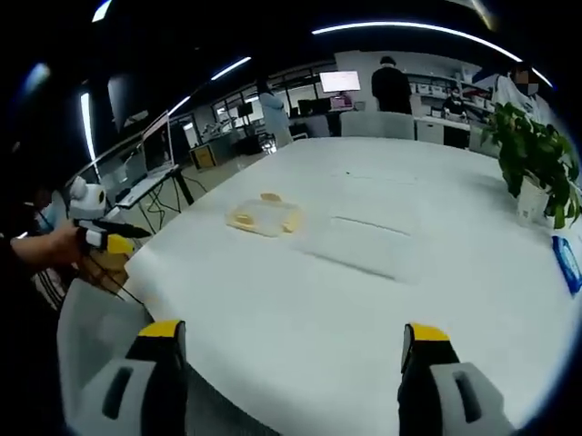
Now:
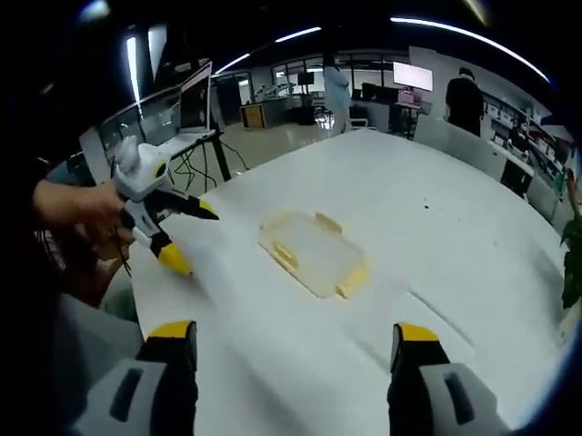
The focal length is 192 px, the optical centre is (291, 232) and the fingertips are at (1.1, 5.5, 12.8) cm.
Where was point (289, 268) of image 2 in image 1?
[248, 227]
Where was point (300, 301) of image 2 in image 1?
[259, 242]
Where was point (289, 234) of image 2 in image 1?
[245, 210]
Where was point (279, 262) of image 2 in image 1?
[241, 228]
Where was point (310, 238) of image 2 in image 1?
[260, 210]
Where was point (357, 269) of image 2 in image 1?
[295, 213]
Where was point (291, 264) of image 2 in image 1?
[249, 223]
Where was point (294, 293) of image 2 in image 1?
[254, 240]
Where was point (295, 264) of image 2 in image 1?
[251, 222]
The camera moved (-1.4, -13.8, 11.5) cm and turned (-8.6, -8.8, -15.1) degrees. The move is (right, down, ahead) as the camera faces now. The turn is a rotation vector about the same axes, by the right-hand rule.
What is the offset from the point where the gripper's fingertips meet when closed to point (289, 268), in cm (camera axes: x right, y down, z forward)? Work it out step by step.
In image 1: (248, 227)
Lens distortion: small
Corrected for the turn = (248, 227) rotated by (8.6, 8.8, 15.1) degrees = (284, 191)
Shift in y = 191 - 268 = -77 px
Pixels from centre = 191 - 232 = -41 px
Depth = (focal length * move down - pixels from centre * move ahead) / shift = (192 * (-13.8) - (-41) * 11.5) / (-77) = (-2649.6 - (-471.5)) / (-77) = -2178.1 / (-77) = 28.3 cm
Right of the camera = (x - centre x) * depth / focal length = (289 - 291) * 28.3 / 192 = -0.3 cm
Down from the camera = (y - centre y) * depth / focal length = (268 - 232) * 28.3 / 192 = 5.3 cm
Offset = (right, down, depth) - fingertips = (-0.3, 5.3, 28.3) - (1.1, 5.5, 12.8) = (-1.4, -0.2, 15.5) cm
Between the fingers? no
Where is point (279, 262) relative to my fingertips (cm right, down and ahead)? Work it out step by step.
In image 1: (241, 228)
Lens distortion: small
Corrected for the turn = (241, 228) rotated by (8.6, 8.8, 15.1) degrees = (277, 191)
Shift in y = 191 - 262 = -71 px
Pixels from centre = 191 - 232 = -41 px
Depth = (focal length * move down - pixels from centre * move ahead) / shift = (192 * (-13.8) - (-41) * 11.5) / (-71) = (-2649.6 - (-471.5)) / (-71) = -2178.1 / (-71) = 30.7 cm
Right of the camera ≈ -2.0 cm
Down from the camera ≈ 5.0 cm
Offset = (right, down, depth) - fingertips = (-2.0, 5.0, 30.7) - (1.1, 5.5, 12.8) = (-3.1, -0.5, 17.9) cm
Between the fingers? no
